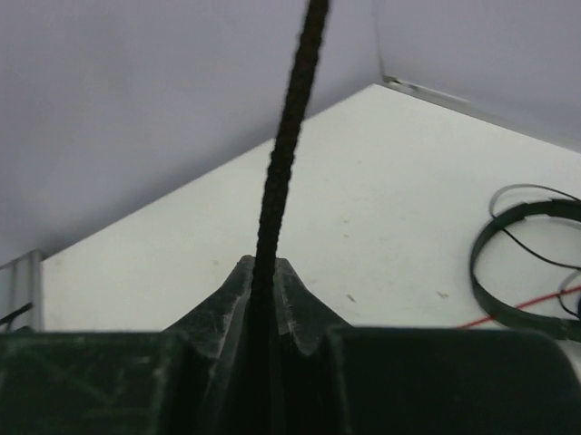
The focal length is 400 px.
Tell me how far into the scene the spot at pixel (451, 80) sits, measured from the camera. In centimetres, please.

68.6 centimeters.

Along the viewing direction, how far away is the spot at pixel (368, 49), in centimetres?

79.0 centimeters.

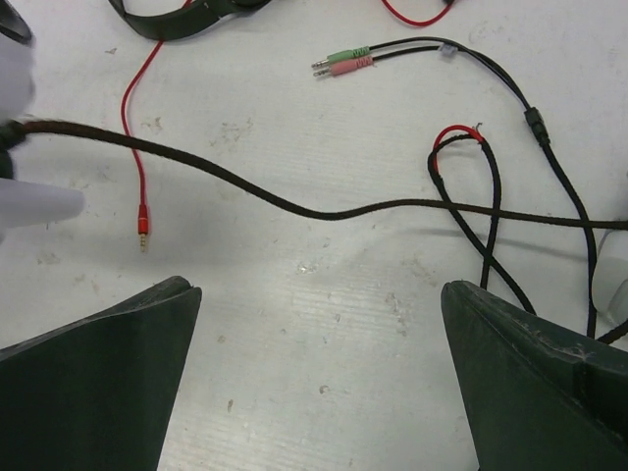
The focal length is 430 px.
Tell me how far into the scene the spot at pixel (471, 202) sits, measured from the camera. In centimetres, please.

29.4 centimeters.

Along the viewing direction, how far away is the spot at pixel (564, 156), in centimetres?

29.3 centimeters.

